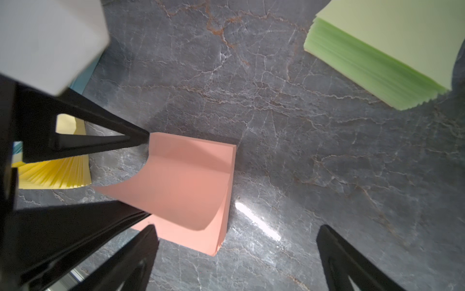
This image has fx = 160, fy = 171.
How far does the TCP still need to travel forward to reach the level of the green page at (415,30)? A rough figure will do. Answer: 5 cm or so.
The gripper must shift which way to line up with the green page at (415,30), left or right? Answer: Right, judging by the image.
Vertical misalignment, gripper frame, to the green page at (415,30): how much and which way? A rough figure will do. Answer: Approximately 10 cm up.
